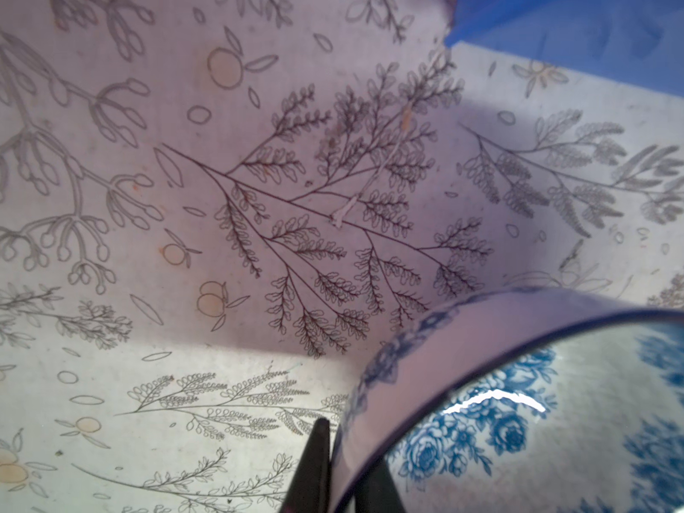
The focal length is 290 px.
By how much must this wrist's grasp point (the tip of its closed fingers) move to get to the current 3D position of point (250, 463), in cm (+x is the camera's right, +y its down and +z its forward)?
(-4.3, 3.6, 4.0)

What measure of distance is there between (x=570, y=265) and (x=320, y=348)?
4.21 inches

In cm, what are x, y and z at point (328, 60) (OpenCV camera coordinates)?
(-0.4, -5.2, 8.4)

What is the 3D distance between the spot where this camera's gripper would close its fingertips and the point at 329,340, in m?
0.033

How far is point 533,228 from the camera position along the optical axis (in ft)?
0.358

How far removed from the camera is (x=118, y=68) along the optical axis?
0.079 meters

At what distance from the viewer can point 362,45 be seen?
0.083m

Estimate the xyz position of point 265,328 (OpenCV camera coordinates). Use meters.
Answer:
(-0.029, 0.026, 0.109)

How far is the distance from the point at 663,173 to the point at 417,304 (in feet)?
0.334

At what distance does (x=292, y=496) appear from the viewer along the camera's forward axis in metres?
0.061

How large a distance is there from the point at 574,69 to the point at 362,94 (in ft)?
0.221

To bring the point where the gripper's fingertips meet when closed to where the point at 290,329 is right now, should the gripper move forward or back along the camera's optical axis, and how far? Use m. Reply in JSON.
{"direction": "forward", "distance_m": 0.019}

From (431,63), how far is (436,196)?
1.44 inches

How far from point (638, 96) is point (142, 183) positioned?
16.2 cm

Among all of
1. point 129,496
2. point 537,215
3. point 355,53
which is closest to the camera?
point 355,53

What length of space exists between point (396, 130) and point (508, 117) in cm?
3.7

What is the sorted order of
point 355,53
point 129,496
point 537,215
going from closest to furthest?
point 355,53
point 537,215
point 129,496

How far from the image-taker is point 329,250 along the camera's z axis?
102 mm

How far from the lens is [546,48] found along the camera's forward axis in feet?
0.287

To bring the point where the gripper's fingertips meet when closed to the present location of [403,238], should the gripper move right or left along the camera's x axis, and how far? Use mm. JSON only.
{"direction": "right", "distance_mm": 22}

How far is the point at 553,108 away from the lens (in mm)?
95

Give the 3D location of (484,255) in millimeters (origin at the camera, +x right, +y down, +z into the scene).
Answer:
(55, 0, 110)

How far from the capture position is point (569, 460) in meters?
0.108

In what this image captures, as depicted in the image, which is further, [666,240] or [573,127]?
[666,240]

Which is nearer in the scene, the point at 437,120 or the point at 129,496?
the point at 437,120

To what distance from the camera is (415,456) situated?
118mm

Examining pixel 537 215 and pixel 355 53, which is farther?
pixel 537 215
